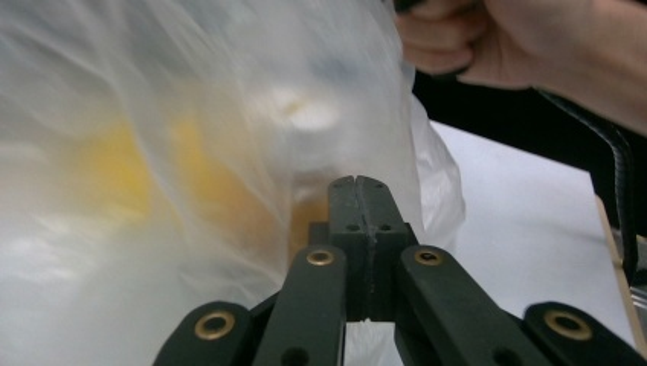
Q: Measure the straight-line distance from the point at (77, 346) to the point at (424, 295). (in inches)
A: 8.6
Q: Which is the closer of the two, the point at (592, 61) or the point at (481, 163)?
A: point at (592, 61)
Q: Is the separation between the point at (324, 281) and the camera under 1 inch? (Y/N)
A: N
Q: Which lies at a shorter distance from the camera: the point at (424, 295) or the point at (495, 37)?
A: point at (424, 295)
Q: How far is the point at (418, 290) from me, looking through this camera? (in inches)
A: 2.5
